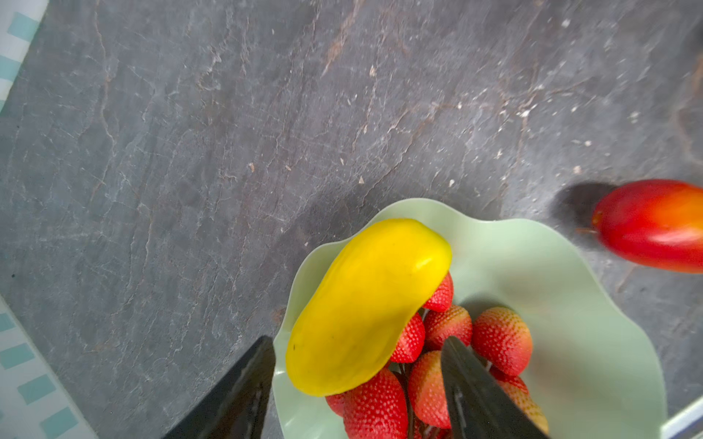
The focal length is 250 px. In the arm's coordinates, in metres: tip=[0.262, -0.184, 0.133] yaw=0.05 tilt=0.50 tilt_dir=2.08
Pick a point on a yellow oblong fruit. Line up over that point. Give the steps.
Yellow oblong fruit: pixel (384, 275)
Where the gripper would land: (364, 325)
Gap right in the image ≈ 0.009 m
Gap up in the image ≈ 0.024 m
Image right, in the arm's axes = (cos(yaw), sin(yaw)) = (cos(0.05), sin(0.05)) = (0.999, 0.050)
Image up, in the arm's axes = (-sin(yaw), cos(yaw)) = (-0.050, 0.999)
Move = gap right × image right + gap up × image up = 0.009 × (0.999, 0.050) + 0.024 × (-0.050, 0.999) = (0.008, 0.024) m
New position = tip + move = (0.262, -0.184) + (0.008, 0.024) = (0.270, -0.160) m
Distance to move = √(0.008² + 0.024²) = 0.025 m
Lined up before the move (within 0.02 m)? 0.025 ≥ 0.02, so no
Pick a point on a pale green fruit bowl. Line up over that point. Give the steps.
Pale green fruit bowl: pixel (594, 380)
Where the gripper would land: (364, 325)
Gap right in the image ≈ 0.129 m
Gap up in the image ≈ -0.045 m
Image right, in the arm's axes = (cos(yaw), sin(yaw)) = (cos(0.05), sin(0.05)) = (0.999, 0.050)
Image up, in the arm's axes = (-sin(yaw), cos(yaw)) = (-0.050, 0.999)
Move = gap right × image right + gap up × image up = 0.129 × (0.999, 0.050) + (-0.045) × (-0.050, 0.999) = (0.131, -0.039) m
New position = tip + move = (0.262, -0.184) + (0.131, -0.039) = (0.393, -0.223) m
Distance to move = √(0.131² + (-0.039)²) = 0.137 m
Lined up before the move (within 0.02 m)? 0.137 ≥ 0.02, so no
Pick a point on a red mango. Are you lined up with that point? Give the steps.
Red mango: pixel (638, 209)
Where the gripper would land: (364, 325)
Gap right in the image ≈ 0.153 m
Gap up in the image ≈ 0.050 m
Image right, in the arm's axes = (cos(yaw), sin(yaw)) = (cos(0.05), sin(0.05)) = (0.999, 0.050)
Image up, in the arm's axes = (-sin(yaw), cos(yaw)) = (-0.050, 0.999)
Move = gap right × image right + gap up × image up = 0.153 × (0.999, 0.050) + 0.050 × (-0.050, 0.999) = (0.150, 0.058) m
New position = tip + move = (0.262, -0.184) + (0.150, 0.058) = (0.412, -0.126) m
Distance to move = √(0.150² + 0.058²) = 0.161 m
Lined up (within 0.02 m)? 0.161 ≥ 0.02, so no
